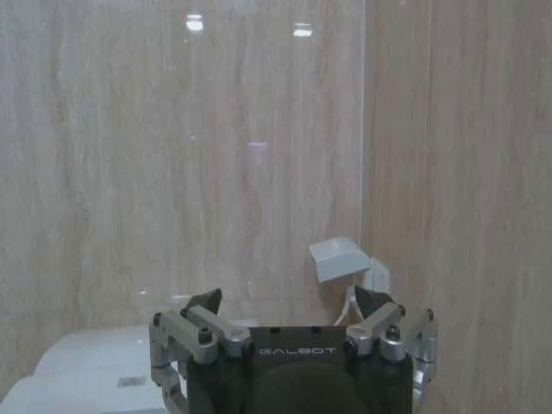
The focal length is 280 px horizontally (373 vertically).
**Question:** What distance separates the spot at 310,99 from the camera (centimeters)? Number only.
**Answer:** 68.4

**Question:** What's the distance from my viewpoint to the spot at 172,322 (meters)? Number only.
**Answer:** 0.148

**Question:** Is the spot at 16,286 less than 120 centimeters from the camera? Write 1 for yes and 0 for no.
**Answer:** 1

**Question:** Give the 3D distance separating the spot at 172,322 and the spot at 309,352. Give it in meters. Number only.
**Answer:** 0.073

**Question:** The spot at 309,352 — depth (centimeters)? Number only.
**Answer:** 13.3

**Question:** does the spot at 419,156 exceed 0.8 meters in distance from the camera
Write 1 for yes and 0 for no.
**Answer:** 0

